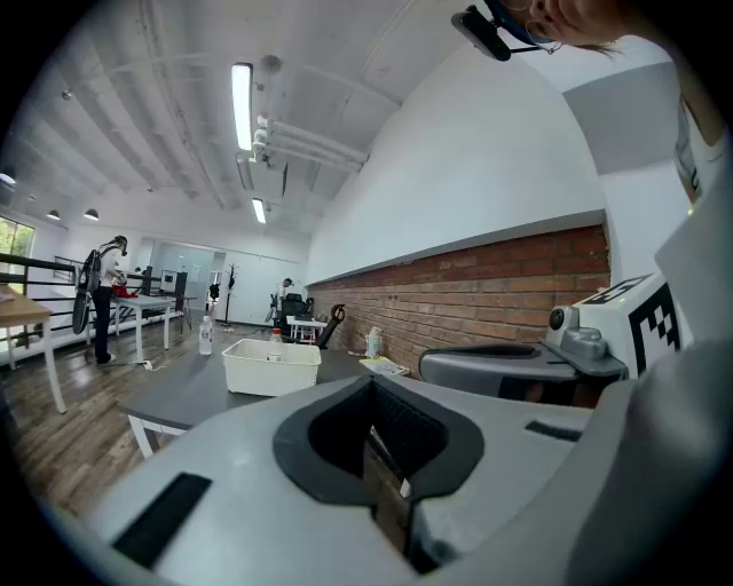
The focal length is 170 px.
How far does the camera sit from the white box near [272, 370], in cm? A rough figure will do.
54

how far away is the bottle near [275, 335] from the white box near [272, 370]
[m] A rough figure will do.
0.14

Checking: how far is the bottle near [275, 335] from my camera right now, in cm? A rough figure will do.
64

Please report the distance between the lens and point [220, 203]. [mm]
3687

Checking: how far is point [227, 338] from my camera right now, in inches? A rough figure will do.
120

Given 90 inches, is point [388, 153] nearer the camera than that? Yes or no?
Yes.

